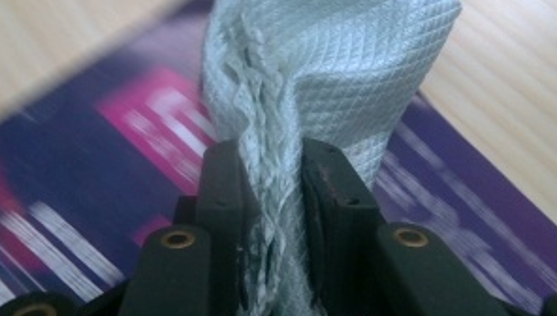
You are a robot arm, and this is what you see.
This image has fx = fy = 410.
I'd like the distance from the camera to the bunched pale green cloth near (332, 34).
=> 101 millimeters.
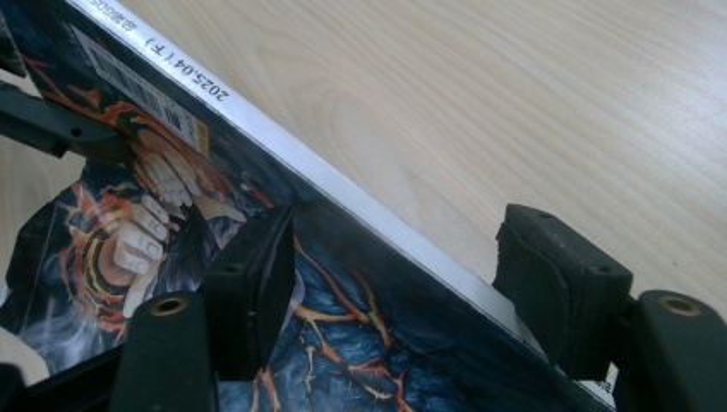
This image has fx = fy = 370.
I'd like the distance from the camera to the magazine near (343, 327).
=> 141 millimeters.
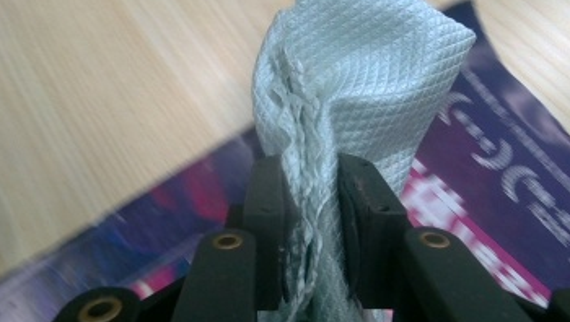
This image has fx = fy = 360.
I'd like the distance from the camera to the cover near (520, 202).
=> 119 millimeters.
